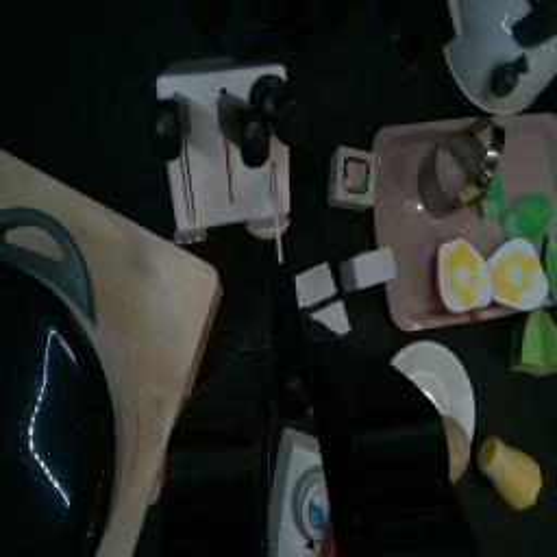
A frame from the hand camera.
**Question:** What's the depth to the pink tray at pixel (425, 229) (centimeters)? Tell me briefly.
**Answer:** Maybe 33.7cm.

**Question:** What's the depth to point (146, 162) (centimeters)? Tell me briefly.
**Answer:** Maybe 30.3cm.

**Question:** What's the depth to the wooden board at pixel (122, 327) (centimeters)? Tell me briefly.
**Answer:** Maybe 18.4cm.

